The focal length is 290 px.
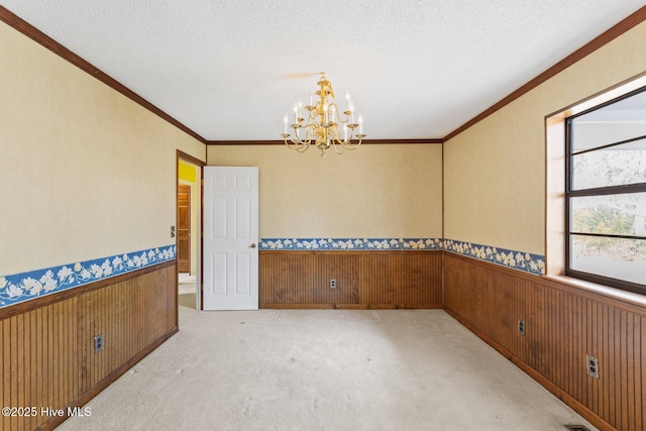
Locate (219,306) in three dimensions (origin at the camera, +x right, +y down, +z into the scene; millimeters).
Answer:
(-1512, 1328, 4184)

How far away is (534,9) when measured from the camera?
160cm

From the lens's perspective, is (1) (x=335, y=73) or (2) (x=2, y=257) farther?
(1) (x=335, y=73)

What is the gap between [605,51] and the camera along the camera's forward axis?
1828 mm

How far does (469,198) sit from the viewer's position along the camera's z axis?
3.56 metres

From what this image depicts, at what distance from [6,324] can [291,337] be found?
2297 mm

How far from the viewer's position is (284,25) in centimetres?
173

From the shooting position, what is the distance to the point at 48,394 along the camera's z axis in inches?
72.4

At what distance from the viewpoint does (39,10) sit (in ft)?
5.27

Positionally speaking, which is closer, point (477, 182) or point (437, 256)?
point (477, 182)

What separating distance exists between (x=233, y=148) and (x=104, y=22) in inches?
106

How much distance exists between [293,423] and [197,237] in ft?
10.0

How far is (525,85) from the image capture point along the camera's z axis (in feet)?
8.25

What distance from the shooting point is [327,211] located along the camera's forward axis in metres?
4.38

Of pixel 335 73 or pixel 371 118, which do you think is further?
pixel 371 118

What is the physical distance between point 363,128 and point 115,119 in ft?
8.90

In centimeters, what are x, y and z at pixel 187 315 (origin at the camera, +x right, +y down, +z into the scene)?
(-190, 140, 401)

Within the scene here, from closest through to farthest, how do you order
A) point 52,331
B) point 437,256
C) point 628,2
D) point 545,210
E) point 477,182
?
point 628,2 → point 52,331 → point 545,210 → point 477,182 → point 437,256

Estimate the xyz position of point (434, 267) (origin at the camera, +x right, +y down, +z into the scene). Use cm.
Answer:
(168, 79, 430)

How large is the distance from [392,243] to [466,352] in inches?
70.4

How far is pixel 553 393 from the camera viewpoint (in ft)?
7.23

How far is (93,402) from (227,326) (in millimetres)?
1534

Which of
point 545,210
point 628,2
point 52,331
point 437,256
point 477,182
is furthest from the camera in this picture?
point 437,256
